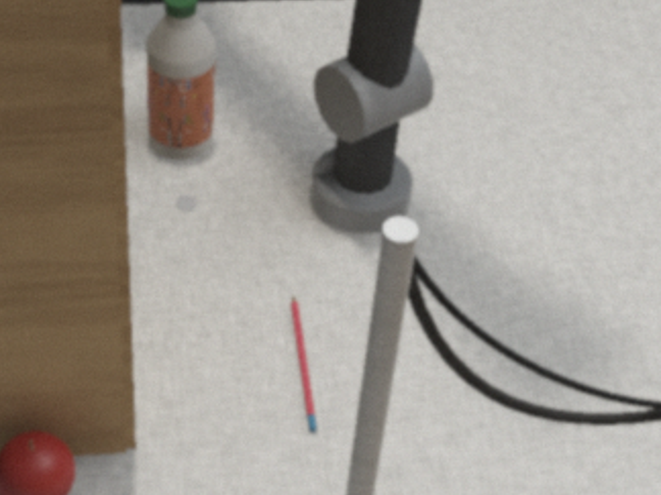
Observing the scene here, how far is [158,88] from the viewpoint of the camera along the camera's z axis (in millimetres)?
1296

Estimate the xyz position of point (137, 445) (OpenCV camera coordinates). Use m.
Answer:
(-0.153, 0.157, 1.114)

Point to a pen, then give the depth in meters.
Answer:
(302,365), 1.175 meters

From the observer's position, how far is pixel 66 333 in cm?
99.6

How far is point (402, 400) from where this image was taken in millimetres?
1167

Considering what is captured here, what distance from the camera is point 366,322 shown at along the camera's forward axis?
1223 millimetres

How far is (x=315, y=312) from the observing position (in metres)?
1.227

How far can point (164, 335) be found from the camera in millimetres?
1195

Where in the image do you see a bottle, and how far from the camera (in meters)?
(180, 80), 1.281 meters

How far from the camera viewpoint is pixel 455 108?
4.710 ft

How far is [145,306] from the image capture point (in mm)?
1216

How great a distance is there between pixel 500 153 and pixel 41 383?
1.832 ft

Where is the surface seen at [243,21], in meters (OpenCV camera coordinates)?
(-0.094, -0.246, 1.514)
